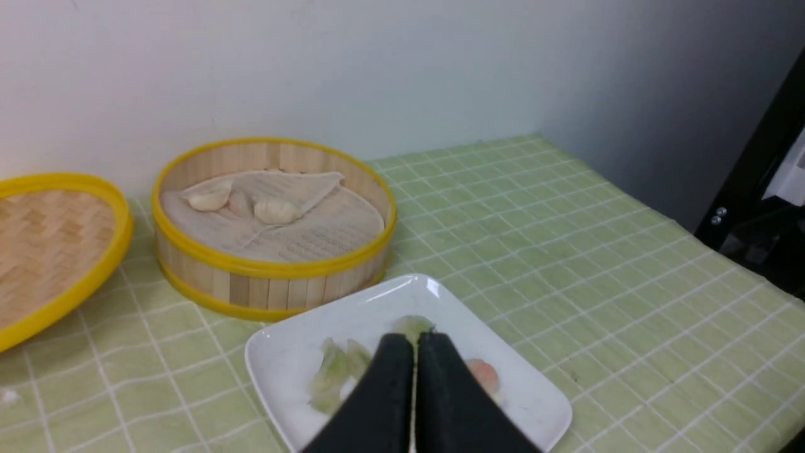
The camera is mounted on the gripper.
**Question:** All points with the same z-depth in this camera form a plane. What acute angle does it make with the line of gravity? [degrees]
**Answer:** around 34 deg

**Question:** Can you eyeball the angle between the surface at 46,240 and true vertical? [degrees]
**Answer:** around 65 deg

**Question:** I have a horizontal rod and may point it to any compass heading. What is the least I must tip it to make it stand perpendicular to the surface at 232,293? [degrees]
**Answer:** around 1 deg

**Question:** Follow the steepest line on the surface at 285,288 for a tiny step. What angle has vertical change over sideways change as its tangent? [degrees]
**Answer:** around 87 deg

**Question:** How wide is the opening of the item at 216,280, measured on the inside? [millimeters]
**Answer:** around 247 millimeters

